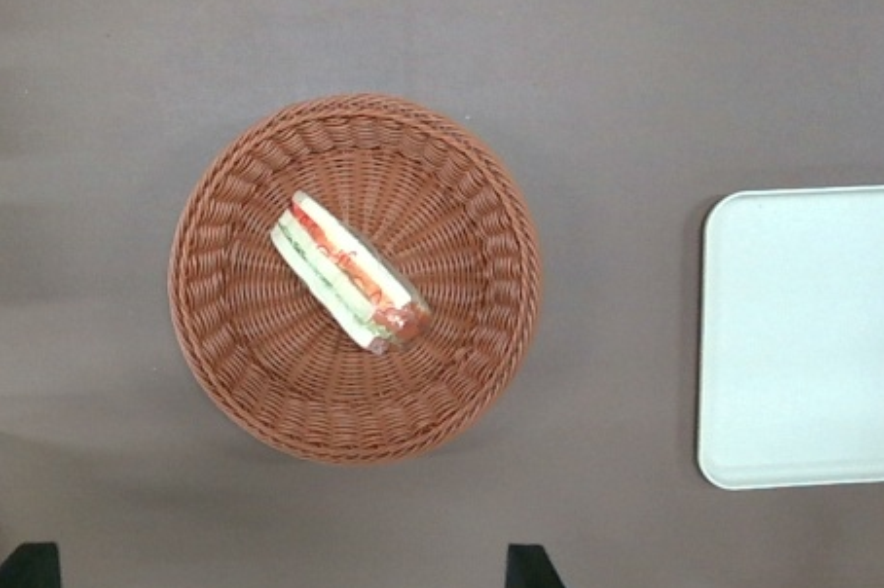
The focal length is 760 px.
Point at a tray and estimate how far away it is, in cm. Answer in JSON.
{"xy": [832, 308], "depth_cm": 62.9}
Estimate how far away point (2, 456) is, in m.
0.640
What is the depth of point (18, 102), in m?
0.594
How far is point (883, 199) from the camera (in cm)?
61.5
